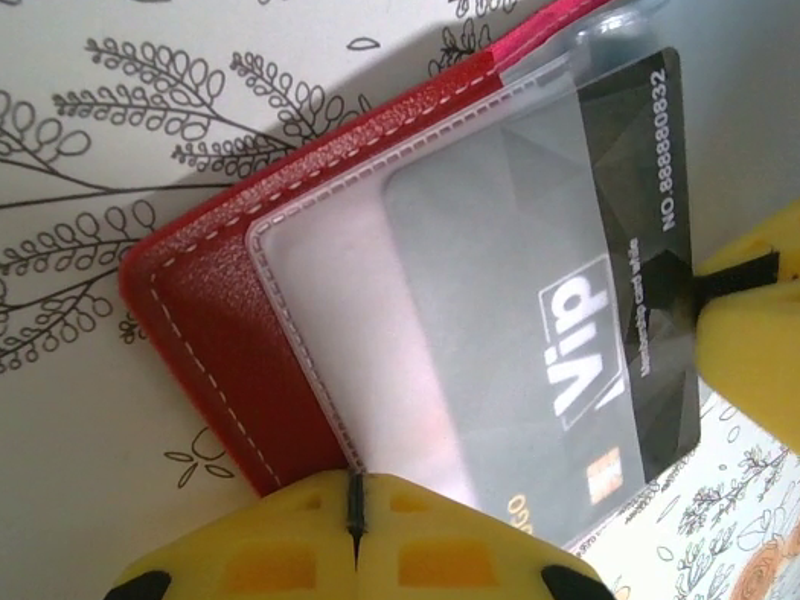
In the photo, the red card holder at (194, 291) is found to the left of the gripper.
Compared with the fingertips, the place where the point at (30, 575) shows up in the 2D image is lower.
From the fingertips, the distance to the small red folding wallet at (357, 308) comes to 3.3 cm.
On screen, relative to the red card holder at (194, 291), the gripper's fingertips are lower.
